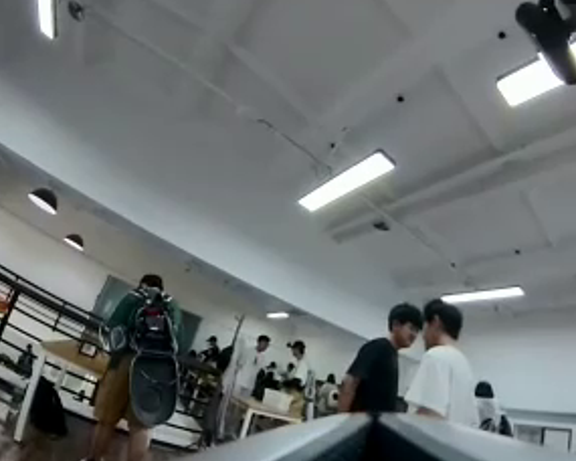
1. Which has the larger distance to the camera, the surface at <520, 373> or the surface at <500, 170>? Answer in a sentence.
Given the surface at <520, 373> and the surface at <500, 170>, the farther one from the lens is the surface at <520, 373>.
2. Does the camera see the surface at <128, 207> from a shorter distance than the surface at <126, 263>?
Yep
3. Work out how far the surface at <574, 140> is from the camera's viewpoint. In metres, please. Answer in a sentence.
The surface at <574, 140> has a depth from the camera of 1.82 m.
